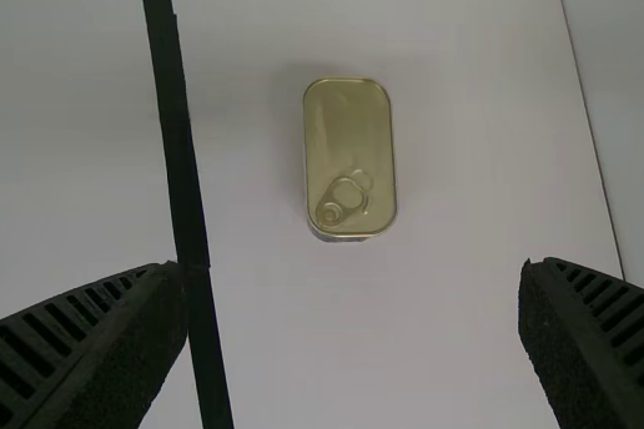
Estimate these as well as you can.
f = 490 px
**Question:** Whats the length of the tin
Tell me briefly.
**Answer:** Around 102 millimeters, longest side.

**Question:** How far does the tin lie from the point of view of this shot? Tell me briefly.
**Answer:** Around 302 millimeters.

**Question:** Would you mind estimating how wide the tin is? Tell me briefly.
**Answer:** Close to 54 millimeters.

